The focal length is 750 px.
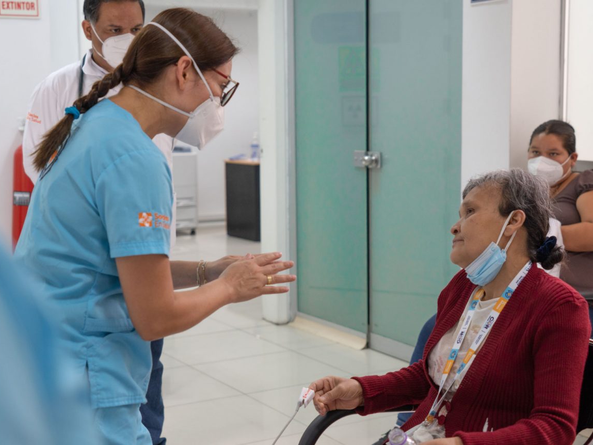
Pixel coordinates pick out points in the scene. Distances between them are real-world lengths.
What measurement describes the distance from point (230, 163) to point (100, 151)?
8.07 meters

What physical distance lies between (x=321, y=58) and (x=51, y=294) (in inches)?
157

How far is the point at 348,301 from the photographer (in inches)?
199

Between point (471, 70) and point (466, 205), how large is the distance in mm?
1878

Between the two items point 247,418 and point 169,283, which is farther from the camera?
point 247,418

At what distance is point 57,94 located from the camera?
2685 mm

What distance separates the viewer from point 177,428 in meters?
3.54

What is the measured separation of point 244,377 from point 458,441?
2.75 meters

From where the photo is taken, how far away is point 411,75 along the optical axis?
173 inches

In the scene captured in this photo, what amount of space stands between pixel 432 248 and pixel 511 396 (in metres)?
2.61

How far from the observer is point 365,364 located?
4510 mm

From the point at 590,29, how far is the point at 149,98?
2787 millimetres

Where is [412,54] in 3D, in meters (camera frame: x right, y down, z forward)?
(0.67, -0.98, 4.37)

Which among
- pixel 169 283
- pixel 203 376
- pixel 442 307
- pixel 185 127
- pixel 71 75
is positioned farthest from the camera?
pixel 203 376

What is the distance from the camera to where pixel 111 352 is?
139cm

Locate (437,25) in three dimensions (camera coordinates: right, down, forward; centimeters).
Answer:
(79, -110, 419)

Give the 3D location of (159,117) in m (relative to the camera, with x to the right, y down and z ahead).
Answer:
(-0.28, -0.21, 1.51)

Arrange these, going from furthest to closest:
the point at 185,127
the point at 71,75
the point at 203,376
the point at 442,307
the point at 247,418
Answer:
the point at 203,376
the point at 247,418
the point at 71,75
the point at 442,307
the point at 185,127

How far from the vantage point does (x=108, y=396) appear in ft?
4.52

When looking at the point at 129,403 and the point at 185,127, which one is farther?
the point at 185,127

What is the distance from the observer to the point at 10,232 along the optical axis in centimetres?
421

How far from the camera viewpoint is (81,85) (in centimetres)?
269

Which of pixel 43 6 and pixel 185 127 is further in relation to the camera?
pixel 43 6
